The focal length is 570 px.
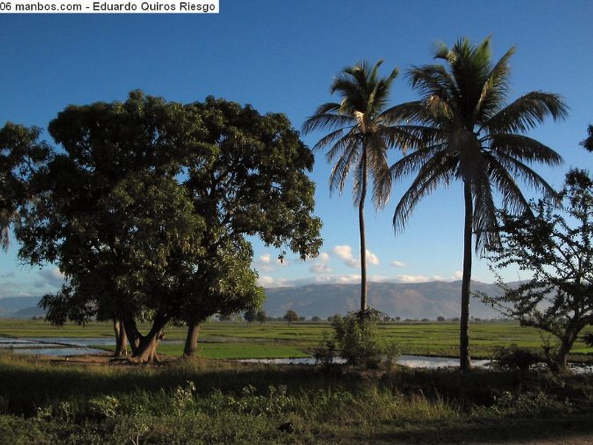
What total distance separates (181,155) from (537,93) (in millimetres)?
11988

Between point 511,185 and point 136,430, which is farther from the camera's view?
point 511,185

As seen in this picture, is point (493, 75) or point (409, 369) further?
point (493, 75)

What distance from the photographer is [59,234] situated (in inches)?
799

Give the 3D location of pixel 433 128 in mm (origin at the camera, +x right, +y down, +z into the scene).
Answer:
(4886, -3375, 20281)

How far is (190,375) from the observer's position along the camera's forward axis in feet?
46.0

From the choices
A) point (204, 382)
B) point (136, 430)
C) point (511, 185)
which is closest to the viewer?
point (136, 430)

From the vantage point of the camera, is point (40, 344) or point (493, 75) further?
point (40, 344)

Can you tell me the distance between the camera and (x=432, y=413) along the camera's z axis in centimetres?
1020

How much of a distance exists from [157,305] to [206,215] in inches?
144

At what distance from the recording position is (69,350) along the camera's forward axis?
3940 centimetres

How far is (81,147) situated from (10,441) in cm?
1401

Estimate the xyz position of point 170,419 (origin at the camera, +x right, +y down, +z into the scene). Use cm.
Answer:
(-206, 322, 925)

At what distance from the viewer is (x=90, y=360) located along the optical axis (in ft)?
77.4

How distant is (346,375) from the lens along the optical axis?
14657 millimetres

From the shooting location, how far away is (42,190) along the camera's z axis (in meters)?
19.8

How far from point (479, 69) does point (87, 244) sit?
49.8 ft

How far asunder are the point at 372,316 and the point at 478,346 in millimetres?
28338

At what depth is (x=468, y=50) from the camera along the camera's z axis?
66.2 feet

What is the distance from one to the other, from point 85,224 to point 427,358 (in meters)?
23.6

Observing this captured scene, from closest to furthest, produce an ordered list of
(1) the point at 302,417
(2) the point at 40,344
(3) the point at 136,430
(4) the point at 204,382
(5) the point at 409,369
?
(3) the point at 136,430, (1) the point at 302,417, (4) the point at 204,382, (5) the point at 409,369, (2) the point at 40,344

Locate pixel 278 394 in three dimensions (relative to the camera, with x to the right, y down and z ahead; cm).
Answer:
(-39, 367, 1208)

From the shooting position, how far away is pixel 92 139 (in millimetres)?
19769
